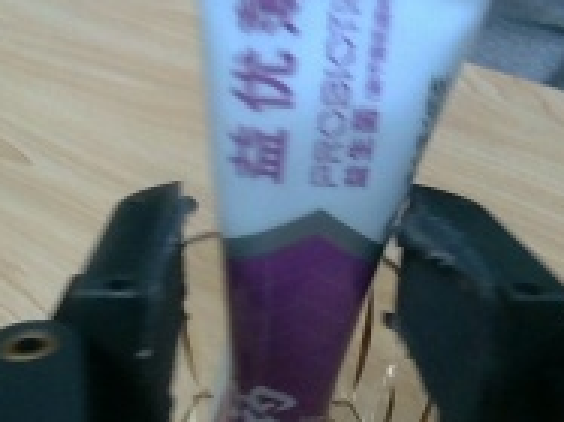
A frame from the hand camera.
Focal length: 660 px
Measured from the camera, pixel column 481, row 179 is 31 cm away.
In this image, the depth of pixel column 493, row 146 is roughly 33 cm.
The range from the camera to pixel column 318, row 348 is 9 cm.
